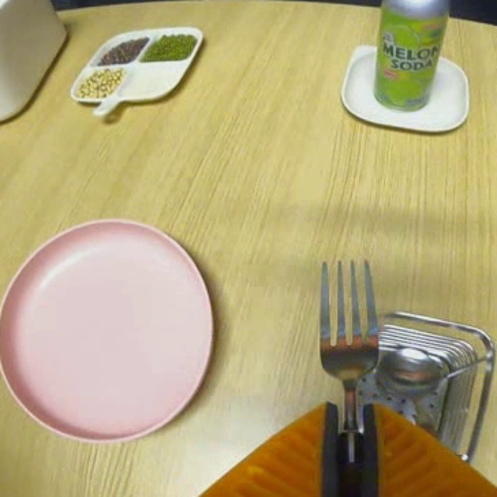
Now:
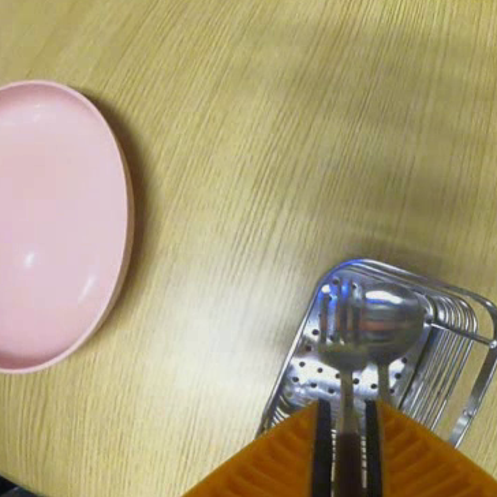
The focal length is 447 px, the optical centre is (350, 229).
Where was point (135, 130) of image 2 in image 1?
[203, 261]
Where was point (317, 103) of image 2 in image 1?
[338, 231]
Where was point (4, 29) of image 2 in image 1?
[69, 173]
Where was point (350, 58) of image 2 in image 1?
[357, 195]
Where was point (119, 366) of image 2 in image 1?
[201, 436]
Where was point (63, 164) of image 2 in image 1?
[146, 284]
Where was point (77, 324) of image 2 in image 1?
[166, 404]
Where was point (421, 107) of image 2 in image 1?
[414, 226]
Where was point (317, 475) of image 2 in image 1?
on the gripper
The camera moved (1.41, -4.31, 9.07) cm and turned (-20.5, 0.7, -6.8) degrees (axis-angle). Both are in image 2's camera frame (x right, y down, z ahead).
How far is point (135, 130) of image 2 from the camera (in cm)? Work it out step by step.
In image 1: (203, 261)
Lens distortion: too large to triangulate
Depth ≈ 26.1 cm
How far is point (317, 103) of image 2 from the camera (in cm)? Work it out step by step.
In image 1: (338, 231)
Lens distortion: too large to triangulate
Depth ≈ 27.3 cm
